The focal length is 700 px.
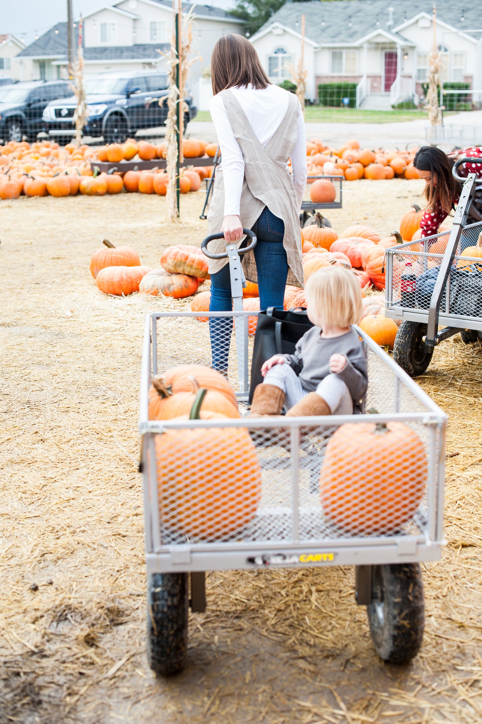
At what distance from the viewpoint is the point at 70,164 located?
1409 cm

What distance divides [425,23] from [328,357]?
48051 millimetres

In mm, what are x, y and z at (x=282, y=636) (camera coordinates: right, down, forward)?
(130, 859, 2193)

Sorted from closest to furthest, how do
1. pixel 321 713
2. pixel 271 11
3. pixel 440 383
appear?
pixel 321 713 → pixel 440 383 → pixel 271 11

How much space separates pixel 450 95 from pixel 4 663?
39568mm

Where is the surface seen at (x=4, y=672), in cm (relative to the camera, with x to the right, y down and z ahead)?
(-70, 91, 206)

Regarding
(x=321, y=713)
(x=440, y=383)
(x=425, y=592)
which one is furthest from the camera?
(x=440, y=383)

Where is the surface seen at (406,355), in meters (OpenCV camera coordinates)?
(1.01, -0.04, 4.31)

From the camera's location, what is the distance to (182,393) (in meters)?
2.32

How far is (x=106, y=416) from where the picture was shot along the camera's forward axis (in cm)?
391

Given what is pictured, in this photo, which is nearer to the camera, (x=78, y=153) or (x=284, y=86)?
(x=78, y=153)

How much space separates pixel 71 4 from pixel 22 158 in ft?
71.5

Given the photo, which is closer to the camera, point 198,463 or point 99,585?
point 198,463

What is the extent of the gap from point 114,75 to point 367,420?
21.8 metres

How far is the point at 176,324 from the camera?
15.3 ft

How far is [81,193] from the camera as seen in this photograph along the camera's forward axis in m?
12.8

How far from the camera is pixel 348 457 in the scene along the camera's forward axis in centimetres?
194

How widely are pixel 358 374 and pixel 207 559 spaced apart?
879 mm

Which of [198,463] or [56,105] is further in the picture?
[56,105]

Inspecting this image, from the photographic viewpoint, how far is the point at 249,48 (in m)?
3.37

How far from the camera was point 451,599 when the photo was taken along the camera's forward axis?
238 cm

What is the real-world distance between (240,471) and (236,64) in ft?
7.19

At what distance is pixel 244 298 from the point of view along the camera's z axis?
5.57 meters
